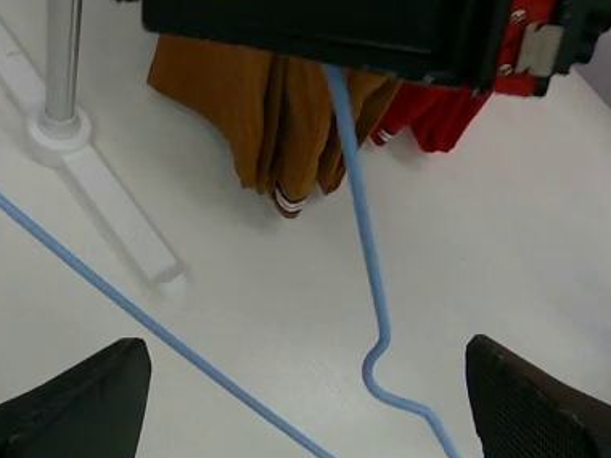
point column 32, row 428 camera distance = 8.9 cm.
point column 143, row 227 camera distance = 54.7 cm.
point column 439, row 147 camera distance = 63.9 cm.
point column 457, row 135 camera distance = 63.1 cm.
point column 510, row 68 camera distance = 12.7 cm.
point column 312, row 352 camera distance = 55.6 cm.
